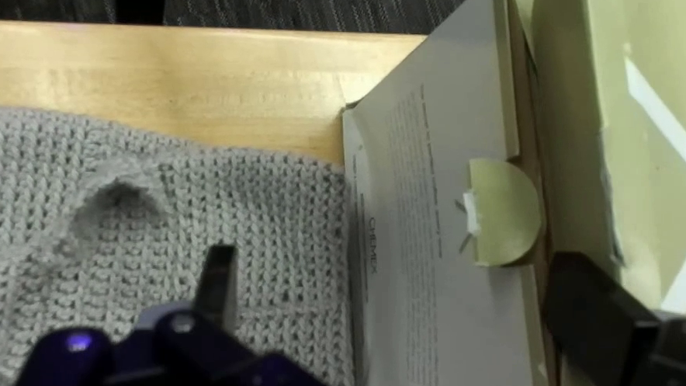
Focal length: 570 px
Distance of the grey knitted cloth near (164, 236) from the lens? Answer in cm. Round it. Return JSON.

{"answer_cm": 26}

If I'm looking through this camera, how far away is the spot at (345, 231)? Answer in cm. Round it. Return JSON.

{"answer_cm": 28}

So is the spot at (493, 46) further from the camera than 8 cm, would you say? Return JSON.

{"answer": true}

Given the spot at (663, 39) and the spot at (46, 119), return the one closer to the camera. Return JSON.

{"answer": "spot at (663, 39)"}

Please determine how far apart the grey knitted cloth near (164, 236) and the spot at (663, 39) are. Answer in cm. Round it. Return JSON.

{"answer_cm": 20}

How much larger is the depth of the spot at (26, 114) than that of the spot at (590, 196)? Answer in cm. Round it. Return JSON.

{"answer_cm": 10}

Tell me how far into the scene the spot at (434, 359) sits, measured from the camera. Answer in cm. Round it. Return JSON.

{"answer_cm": 21}

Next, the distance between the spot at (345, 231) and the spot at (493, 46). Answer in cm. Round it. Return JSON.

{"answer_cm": 12}

